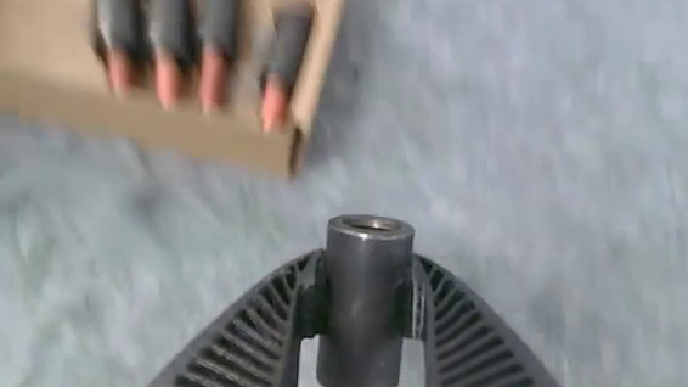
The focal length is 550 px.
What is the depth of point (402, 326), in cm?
12.2
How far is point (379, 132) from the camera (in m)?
0.25
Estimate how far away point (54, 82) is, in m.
0.20
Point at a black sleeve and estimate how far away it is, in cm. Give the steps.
Position in the image: (365, 334)
Endpoints: (329, 304), (410, 309)
Span in pixels = sqrt((410 - 329)**2 + (309 - 304)**2) = 81 px
True span ~ 1.8 cm
Distance = focal length * true span / span in pixels = 550 * 1.8 / 81 = 12.2 cm
